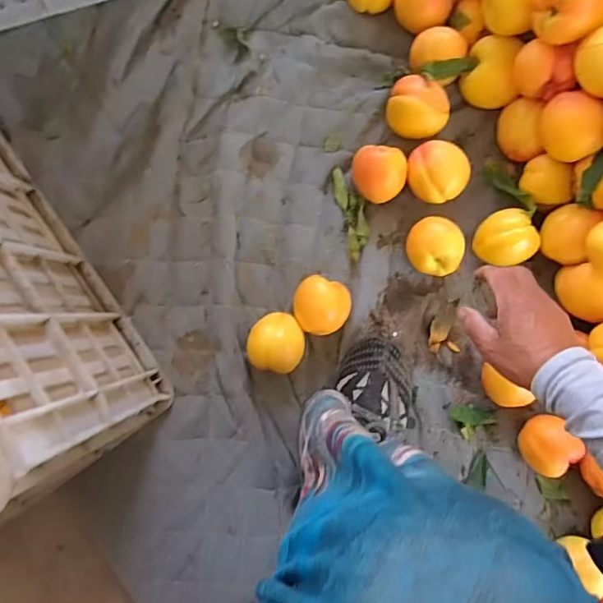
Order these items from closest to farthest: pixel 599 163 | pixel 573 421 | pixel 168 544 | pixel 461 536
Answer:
pixel 461 536
pixel 573 421
pixel 599 163
pixel 168 544

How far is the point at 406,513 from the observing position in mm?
165

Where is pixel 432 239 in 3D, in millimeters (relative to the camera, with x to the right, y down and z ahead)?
(147, -69, 561)

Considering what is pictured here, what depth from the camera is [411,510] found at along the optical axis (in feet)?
0.541

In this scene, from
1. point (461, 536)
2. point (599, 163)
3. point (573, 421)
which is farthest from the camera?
point (599, 163)

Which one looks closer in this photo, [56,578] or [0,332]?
[0,332]

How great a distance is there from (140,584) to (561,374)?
0.508 m

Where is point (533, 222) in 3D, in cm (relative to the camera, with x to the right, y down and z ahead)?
(26.5, -9.1, 57.2)

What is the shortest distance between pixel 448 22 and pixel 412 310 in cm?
34.1

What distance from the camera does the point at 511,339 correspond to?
1.329ft

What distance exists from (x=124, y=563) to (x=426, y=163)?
1.876ft

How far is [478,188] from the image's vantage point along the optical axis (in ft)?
1.970

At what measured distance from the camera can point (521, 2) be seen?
50.7 cm

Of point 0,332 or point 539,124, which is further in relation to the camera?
point 539,124

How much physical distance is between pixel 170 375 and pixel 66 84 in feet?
1.205

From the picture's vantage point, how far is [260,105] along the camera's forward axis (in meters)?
0.597

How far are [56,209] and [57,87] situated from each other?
0.484 ft

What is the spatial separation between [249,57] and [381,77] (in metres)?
0.162

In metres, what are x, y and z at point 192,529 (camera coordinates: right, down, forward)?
(-0.125, 0.263, 0.577)

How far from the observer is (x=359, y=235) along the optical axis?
591mm

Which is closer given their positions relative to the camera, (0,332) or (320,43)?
(0,332)

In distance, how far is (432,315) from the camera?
599 millimetres

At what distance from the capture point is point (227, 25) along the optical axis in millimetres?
613
